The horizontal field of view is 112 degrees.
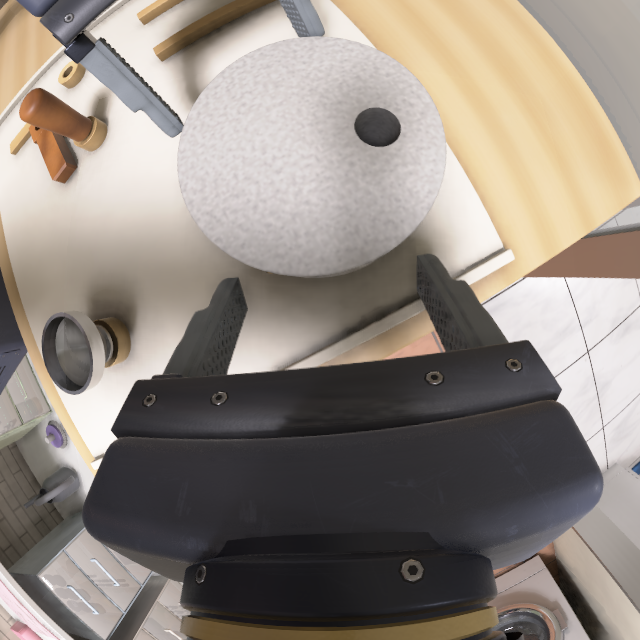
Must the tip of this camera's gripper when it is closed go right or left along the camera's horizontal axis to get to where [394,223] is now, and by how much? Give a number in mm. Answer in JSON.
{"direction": "right", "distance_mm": 28}

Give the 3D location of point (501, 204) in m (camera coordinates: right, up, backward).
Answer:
(0.126, 0.080, -0.193)

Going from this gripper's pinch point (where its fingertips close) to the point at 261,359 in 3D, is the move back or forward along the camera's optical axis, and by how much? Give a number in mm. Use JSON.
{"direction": "forward", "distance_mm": 47}

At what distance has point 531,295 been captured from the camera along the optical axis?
976 mm

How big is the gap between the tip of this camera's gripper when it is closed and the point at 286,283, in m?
0.047

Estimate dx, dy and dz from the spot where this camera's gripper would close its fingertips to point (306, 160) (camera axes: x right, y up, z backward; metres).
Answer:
(-0.010, 0.052, 0.030)

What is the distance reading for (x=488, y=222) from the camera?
18.8cm

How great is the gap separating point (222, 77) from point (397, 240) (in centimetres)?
12.3

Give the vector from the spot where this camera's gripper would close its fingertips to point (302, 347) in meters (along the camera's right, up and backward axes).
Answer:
(-0.016, -0.036, -0.044)

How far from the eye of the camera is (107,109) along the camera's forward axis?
196mm

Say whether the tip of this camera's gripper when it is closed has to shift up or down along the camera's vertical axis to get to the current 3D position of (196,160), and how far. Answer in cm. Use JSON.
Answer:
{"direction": "up", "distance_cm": 5.8}

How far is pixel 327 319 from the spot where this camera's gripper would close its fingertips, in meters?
0.045

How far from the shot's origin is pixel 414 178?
131 millimetres

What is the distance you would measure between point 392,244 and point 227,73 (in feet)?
0.403

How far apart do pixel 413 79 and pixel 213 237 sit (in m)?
0.124

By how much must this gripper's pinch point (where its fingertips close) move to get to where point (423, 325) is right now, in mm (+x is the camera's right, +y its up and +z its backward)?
(63, -23, -44)

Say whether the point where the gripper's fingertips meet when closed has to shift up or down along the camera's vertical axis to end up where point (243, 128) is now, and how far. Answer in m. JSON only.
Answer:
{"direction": "up", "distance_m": 0.071}

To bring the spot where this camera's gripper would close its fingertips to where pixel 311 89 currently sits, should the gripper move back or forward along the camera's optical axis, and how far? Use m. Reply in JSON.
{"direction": "back", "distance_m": 0.034}

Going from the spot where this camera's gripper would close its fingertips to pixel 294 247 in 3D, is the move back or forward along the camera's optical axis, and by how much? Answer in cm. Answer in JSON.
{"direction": "back", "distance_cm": 2.5}

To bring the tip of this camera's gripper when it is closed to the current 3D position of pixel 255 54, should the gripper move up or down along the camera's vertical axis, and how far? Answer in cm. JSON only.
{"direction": "up", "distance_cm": 11.8}
